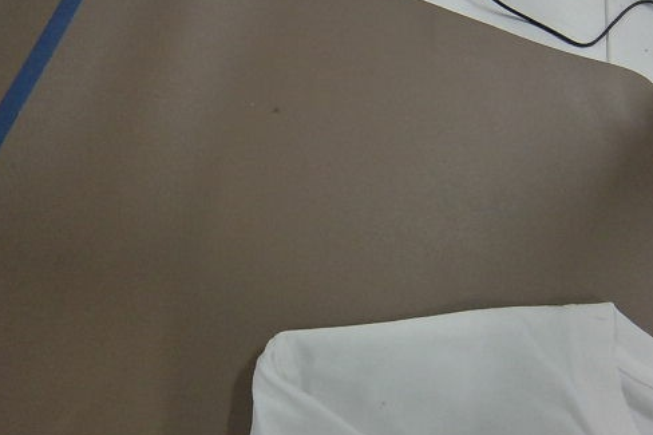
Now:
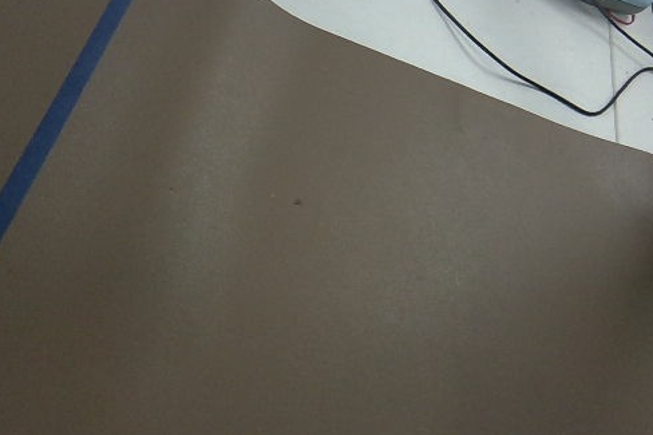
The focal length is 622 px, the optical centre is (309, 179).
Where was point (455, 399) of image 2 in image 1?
[423, 282]
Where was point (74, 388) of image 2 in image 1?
[71, 264]
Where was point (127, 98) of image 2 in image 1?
[117, 17]
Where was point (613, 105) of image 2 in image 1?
[605, 36]
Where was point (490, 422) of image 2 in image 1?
[455, 302]
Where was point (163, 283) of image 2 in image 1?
[151, 177]
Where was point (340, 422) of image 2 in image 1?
[313, 298]
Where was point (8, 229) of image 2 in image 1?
[10, 130]
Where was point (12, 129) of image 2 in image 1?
[12, 44]
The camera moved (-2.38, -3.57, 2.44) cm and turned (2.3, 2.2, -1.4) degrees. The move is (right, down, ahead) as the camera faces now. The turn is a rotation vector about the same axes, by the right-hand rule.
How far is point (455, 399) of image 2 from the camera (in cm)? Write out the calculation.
Match in image 1: (423, 282)
Lens distortion: small
Corrected for the turn = (423, 282) rotated by (-2.3, -2.2, 1.4) degrees = (396, 310)
Shift in y = 310 - 399 = -89 px
Pixels from centre = 310 - 179 = 131 px
Depth = (focal length * move down - pixels from centre * move ahead) / shift = (622 * (-3.57) - 131 * 2.44) / (-89) = (-2220.54 - 319.64) / (-89) = -2540.18 / (-89) = 28.5 cm
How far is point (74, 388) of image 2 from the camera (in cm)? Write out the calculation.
Match in image 1: (71, 264)
Lens distortion: small
Corrected for the turn = (71, 264) rotated by (-2.3, -2.2, 1.4) degrees = (39, 285)
Shift in y = 285 - 388 = -103 px
Pixels from centre = 285 - 179 = 106 px
Depth = (focal length * move down - pixels from centre * move ahead) / shift = (622 * (-3.57) - 106 * 2.44) / (-103) = (-2220.54 - 258.64) / (-103) = -2479.18 / (-103) = 24.1 cm
